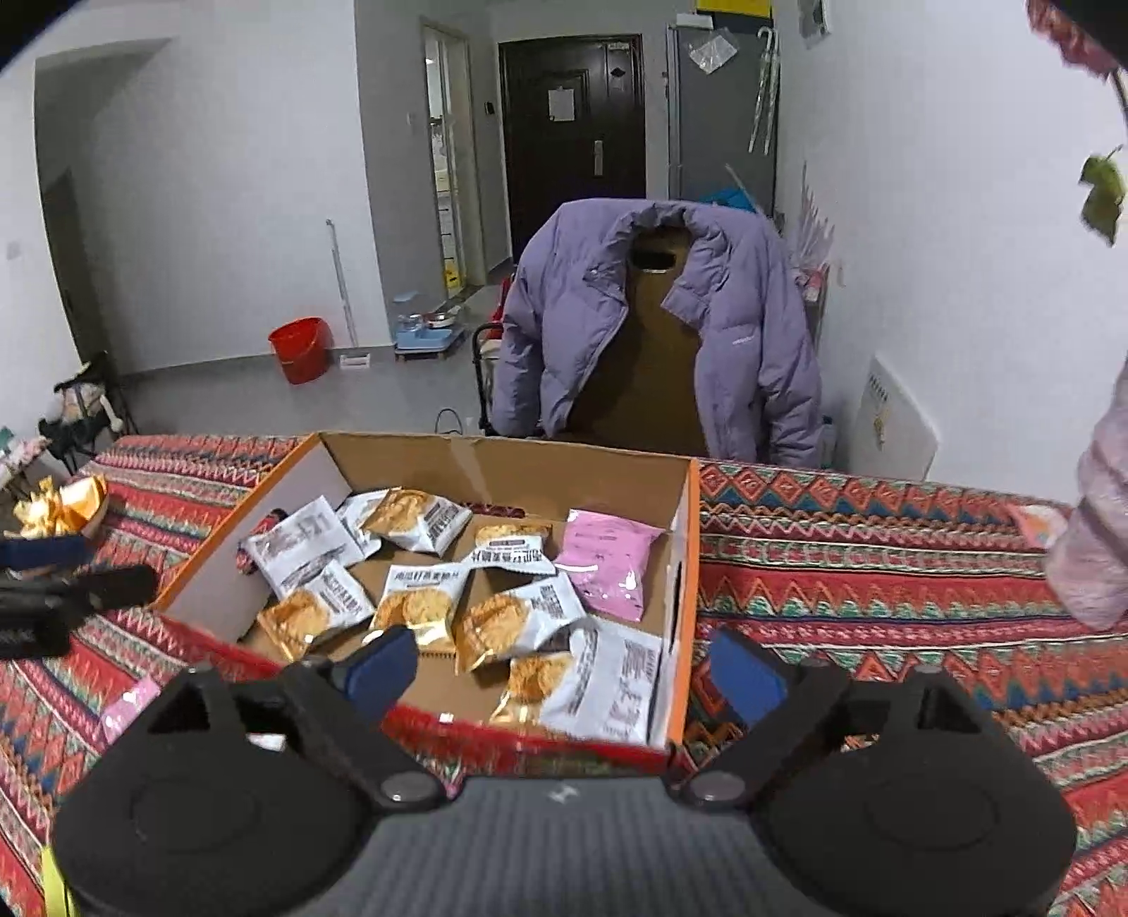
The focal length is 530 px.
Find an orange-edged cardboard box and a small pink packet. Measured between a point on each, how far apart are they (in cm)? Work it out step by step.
Orange-edged cardboard box: at (440, 717), depth ≈ 21.5 cm
Small pink packet: at (605, 555), depth ≈ 35.9 cm
Difference across the image ≈ 10.2 cm
Depth difference = 35.9 - 21.5 = 14.4 cm
Total distance = √(difference across the image² + depth difference²) = √(10.2² + 14.4²) = 17.6 cm
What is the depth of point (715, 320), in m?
0.905
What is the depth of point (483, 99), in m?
3.164
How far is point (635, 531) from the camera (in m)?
0.381
